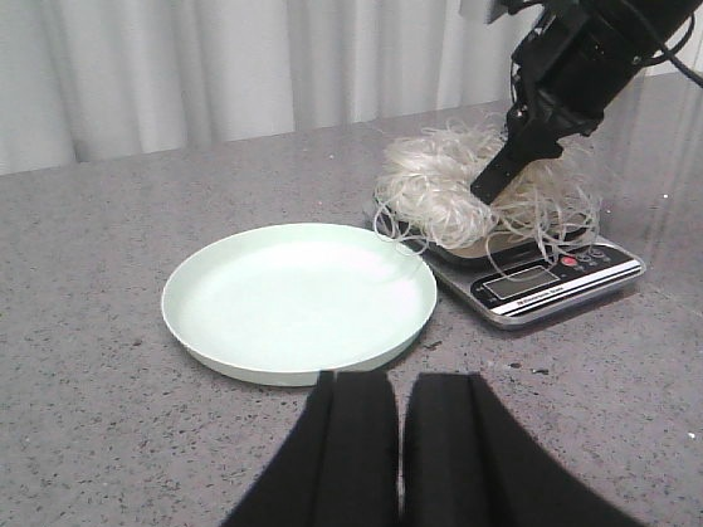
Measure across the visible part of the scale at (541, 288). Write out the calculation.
Actual span ≈ 13.7 cm
Edges: (453, 291), (637, 277)
Span in the image = √((637 - 453)² + (291 - 277)²) = 185 px
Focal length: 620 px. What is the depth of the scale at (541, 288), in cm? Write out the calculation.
Depth = focal length · actual span / span in the image = 620 · 13.7 / 185 = 45.9 cm
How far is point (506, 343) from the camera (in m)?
0.405
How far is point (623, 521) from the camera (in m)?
0.071
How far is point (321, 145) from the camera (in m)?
0.734
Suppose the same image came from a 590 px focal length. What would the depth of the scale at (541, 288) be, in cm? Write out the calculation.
Depth = focal length · actual span / span in the image = 590 · 13.7 / 185 = 43.7 cm
